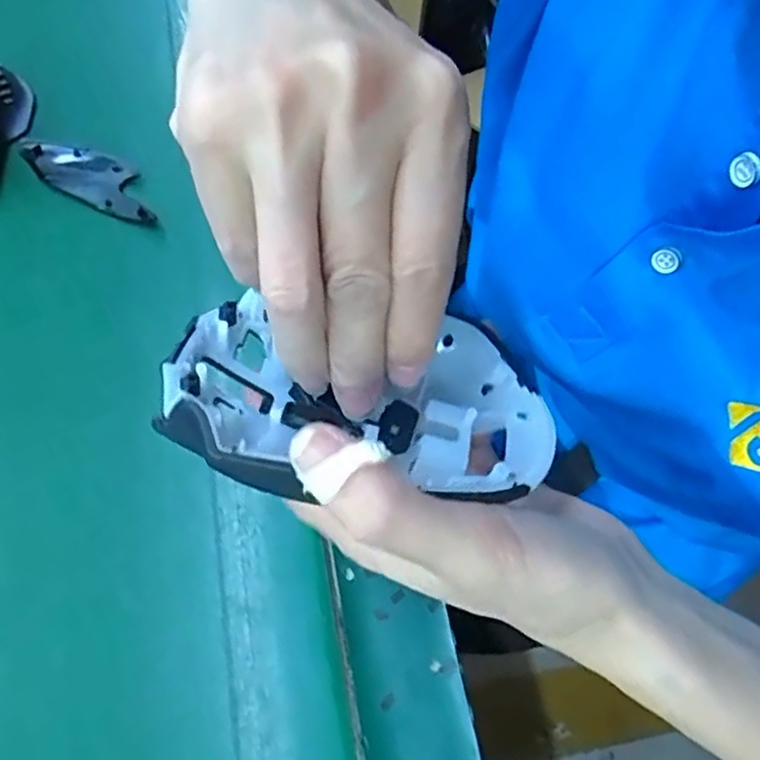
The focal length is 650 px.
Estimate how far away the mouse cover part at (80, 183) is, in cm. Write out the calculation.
Edge pixels: (19, 148), (155, 215)
Physical size: about 9.5 cm
Apparent size = sqrt((155 - 19)^2 + (215 - 148)^2) = 152 px
Depth = focal length * physical size / apparent size = 650 * 9.5 / 152 = 40.6 cm
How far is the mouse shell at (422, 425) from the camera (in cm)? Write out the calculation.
Edge pixels: (162, 382), (557, 432)
Physical size: about 12.3 cm
Apparent size = sqrt((557 - 162)^2 + (432 - 382)^2) = 398 px
Depth = focal length * physical size / apparent size = 650 * 12.3 / 398 = 20.1 cm
